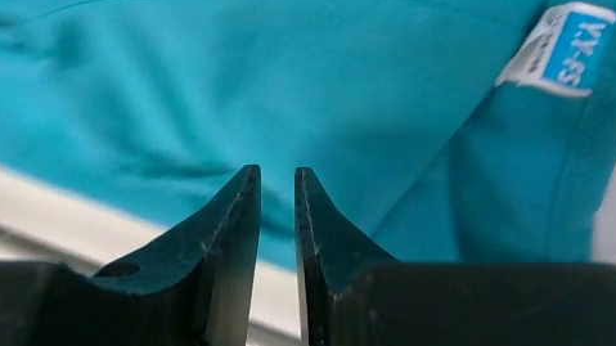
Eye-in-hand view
how far ahead along the gripper direction is the white size label near <561, 46>
Give it in cm. 2.4 cm
Which side would I find the white size label near <561, 46> on relative to my fingers, left or right? right
